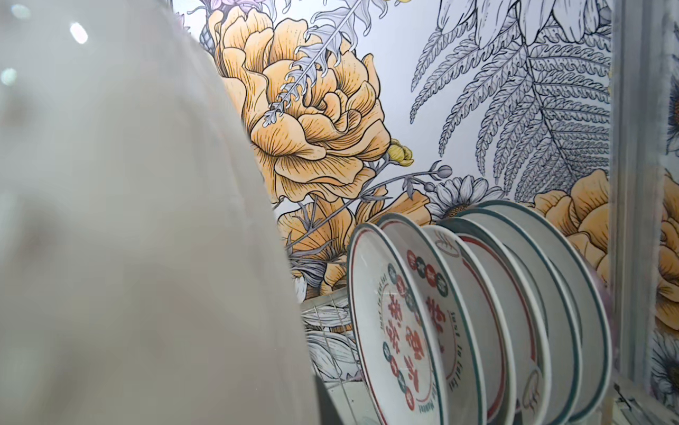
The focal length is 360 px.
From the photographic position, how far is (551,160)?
23.23 inches

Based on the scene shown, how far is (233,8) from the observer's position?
0.503 meters

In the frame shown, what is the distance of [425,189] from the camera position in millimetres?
611

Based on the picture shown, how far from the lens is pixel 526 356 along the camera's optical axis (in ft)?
0.945

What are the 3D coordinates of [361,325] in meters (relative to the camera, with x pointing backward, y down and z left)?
(-0.433, 0.122, -0.020)

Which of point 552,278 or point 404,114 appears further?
point 404,114

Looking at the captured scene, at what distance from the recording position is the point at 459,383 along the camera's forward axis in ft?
0.958

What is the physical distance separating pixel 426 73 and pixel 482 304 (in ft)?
1.151

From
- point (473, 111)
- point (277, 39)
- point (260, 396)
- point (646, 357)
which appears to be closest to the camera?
point (260, 396)

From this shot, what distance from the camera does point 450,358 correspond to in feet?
0.987

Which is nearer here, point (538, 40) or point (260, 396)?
point (260, 396)

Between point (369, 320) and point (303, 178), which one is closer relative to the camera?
point (369, 320)

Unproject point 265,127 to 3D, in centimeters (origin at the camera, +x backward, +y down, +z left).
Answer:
(-57.4, -13.1, 12.6)

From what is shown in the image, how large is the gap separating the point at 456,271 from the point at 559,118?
0.372 m

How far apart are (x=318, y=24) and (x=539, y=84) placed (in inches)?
12.33

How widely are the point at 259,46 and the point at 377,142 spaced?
232 mm

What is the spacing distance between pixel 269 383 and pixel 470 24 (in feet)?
1.793

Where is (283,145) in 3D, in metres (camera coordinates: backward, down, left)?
(-0.585, -0.104, 0.097)

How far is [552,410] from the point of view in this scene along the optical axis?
305 millimetres

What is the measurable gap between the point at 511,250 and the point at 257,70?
1.368 ft

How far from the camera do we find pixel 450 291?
28.8 cm

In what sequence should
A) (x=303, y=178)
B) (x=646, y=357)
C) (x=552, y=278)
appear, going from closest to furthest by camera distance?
(x=552, y=278) → (x=303, y=178) → (x=646, y=357)

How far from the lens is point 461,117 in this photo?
1.853ft
